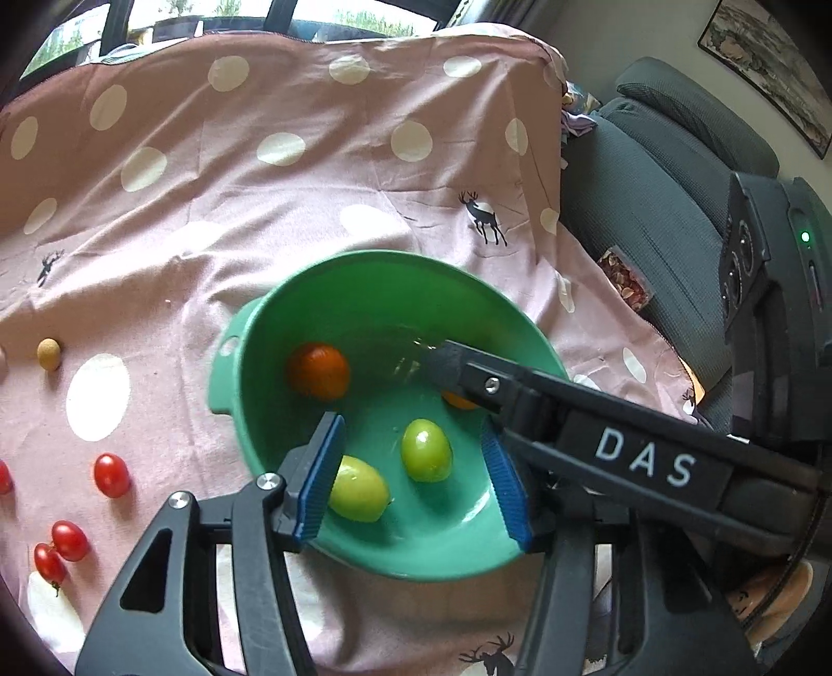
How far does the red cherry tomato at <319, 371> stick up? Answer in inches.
1.4 inches
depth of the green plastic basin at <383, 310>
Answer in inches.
9.5 inches
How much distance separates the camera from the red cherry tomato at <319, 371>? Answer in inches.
7.3 inches
